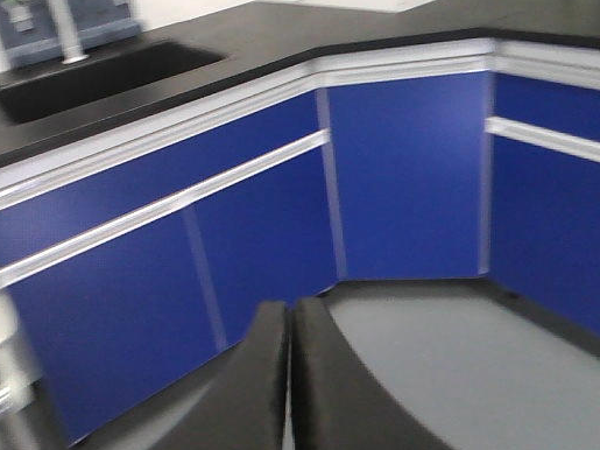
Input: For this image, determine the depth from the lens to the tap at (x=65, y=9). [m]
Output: 1.43 m
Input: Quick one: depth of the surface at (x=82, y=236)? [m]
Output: 1.14 m
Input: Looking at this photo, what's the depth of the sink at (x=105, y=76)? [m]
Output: 1.49 m
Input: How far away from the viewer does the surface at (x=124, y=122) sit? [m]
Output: 1.09 m
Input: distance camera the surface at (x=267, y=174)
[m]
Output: 1.33 m
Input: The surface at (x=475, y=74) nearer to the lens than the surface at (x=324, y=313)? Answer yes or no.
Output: no
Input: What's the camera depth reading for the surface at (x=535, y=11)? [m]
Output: 1.28 m
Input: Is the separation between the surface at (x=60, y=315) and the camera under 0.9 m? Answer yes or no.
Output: no
